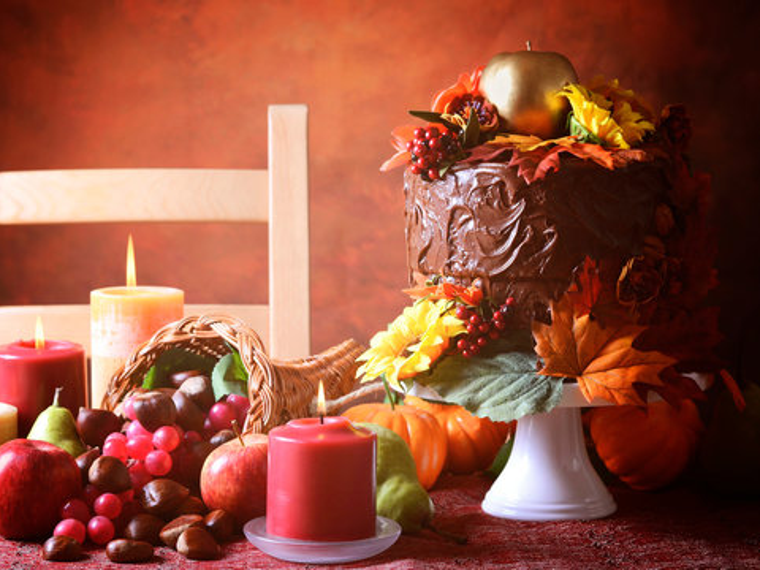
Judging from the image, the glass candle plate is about 0.3 feet long.
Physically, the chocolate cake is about 0.6 feet in length.
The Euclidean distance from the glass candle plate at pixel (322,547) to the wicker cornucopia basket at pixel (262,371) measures 0.6 feet.
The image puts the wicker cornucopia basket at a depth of 4.2 feet.
